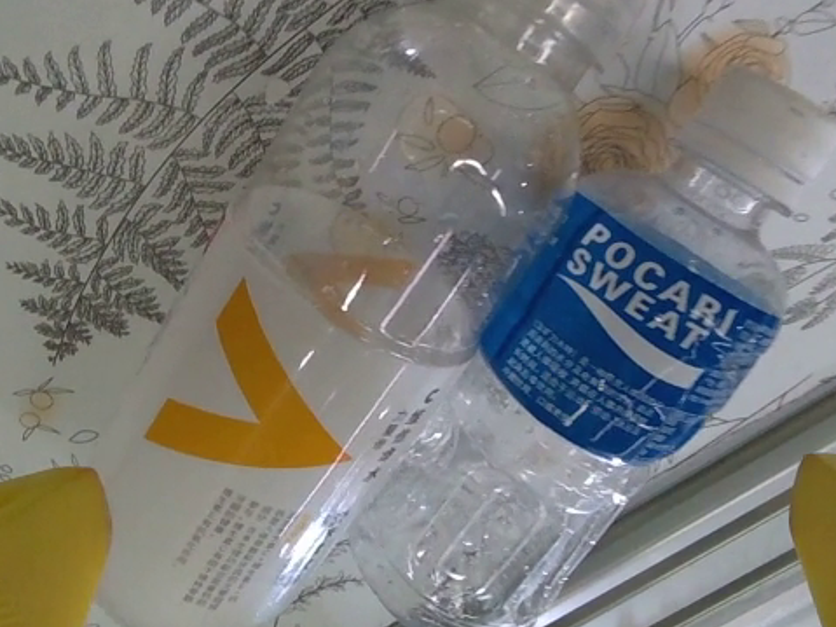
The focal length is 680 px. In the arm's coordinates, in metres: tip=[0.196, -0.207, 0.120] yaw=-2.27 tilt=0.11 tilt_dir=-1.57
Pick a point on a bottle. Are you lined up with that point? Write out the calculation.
Bottle: at (334, 306)
Where the gripper would land: (422, 337)
Error right in the image ≈ -0.017 m
Error up in the image ≈ 0.008 m
Image right, in the arm's axes = (cos(yaw), sin(yaw)) = (cos(-2.27), sin(-2.27)) = (-0.644, -0.765)
Image up, in the arm's axes = (-sin(yaw), cos(yaw)) = (0.765, -0.644)
Move = error right × image right + error up × image up = -0.017 × (-0.644, -0.765) + 0.008 × (0.765, -0.644) = (0.017, 0.008) m
Goal = tip + move = (0.196, -0.207) + (0.017, 0.008) = (0.213, -0.199) m
Length of the move = √(0.017² + 0.008²) = 0.019 m
Lined up (within 0.02 m)? 0.019 < 0.02, so yes
